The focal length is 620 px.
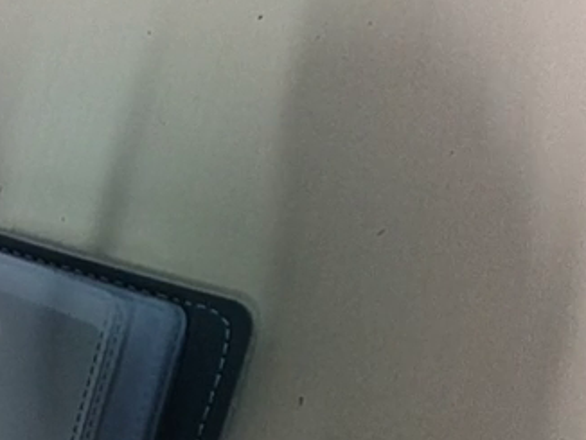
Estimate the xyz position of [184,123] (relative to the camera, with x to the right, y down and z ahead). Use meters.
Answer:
(-0.021, -0.020, 0.121)

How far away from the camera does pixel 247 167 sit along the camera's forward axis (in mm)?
117

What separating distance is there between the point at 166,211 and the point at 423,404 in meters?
0.060

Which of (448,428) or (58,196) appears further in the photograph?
(58,196)

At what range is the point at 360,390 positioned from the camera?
0.103 m

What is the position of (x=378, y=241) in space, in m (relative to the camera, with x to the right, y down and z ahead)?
(0.015, 0.004, 0.109)

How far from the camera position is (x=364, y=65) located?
0.388 feet

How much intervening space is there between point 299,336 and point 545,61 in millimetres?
71

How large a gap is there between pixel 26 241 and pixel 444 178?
85 mm

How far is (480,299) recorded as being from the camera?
0.104 m

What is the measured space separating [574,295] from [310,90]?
0.062 meters

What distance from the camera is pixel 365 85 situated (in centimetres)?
11.7

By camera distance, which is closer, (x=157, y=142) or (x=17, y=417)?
(x=17, y=417)

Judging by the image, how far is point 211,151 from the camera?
0.119 m

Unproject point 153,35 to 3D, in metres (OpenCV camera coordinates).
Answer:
(-0.029, -0.041, 0.128)

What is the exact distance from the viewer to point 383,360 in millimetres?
104

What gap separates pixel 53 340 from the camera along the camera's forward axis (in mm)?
102

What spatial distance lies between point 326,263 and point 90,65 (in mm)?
68

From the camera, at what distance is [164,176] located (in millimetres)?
119
